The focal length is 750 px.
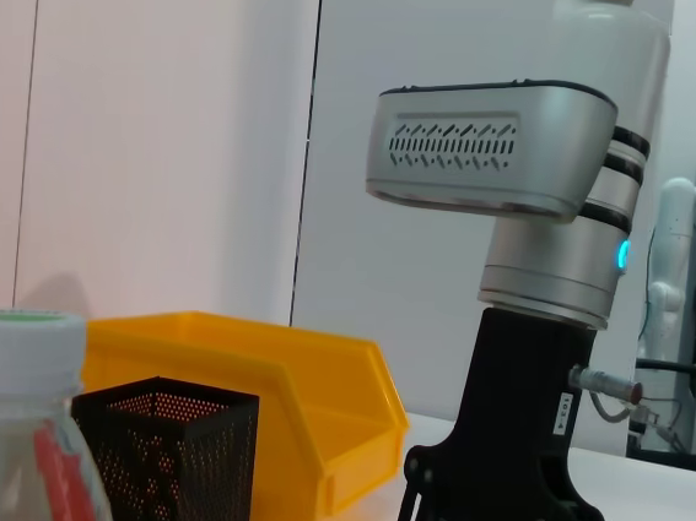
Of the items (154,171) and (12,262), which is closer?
(12,262)

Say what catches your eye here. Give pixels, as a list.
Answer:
- black mesh pen holder [166, 452]

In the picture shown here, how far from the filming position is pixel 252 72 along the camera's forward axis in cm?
80.1

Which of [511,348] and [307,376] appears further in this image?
[307,376]

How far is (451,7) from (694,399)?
1.830 m

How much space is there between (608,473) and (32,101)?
58.4cm

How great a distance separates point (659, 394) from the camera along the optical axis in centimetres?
228.3

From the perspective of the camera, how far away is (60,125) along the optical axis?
591mm

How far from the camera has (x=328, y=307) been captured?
0.897 meters

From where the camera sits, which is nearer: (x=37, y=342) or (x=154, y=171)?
(x=37, y=342)

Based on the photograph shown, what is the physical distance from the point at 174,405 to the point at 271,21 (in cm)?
52.5

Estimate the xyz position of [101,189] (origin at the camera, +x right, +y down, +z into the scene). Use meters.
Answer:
(-0.209, -0.060, 0.635)

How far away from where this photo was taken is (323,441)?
56.7cm

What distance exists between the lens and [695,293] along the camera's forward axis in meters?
2.249

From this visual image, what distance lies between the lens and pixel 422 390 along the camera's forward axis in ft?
2.806

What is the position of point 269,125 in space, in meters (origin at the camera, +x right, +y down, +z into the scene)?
(-0.088, -0.152, 0.839)

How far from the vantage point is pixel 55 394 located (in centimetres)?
18.5

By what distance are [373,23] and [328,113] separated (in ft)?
0.377
